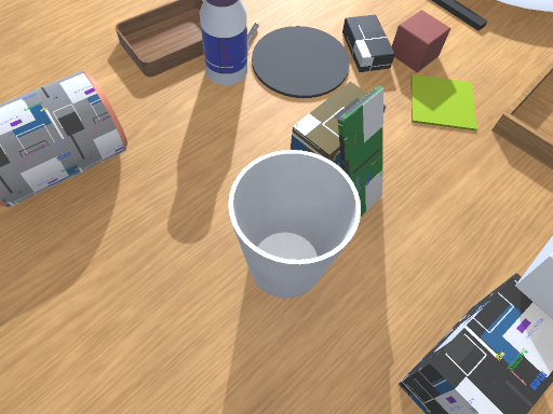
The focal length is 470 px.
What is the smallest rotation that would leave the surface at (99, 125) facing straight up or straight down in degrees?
56°
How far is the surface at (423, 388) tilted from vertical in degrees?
0°
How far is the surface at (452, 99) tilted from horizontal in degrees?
0°
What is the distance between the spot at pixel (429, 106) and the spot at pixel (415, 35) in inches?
3 inches
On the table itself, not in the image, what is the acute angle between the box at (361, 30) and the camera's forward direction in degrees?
17°
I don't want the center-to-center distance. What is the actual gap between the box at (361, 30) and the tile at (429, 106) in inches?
1 inch
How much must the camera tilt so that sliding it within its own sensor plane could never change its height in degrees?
30°
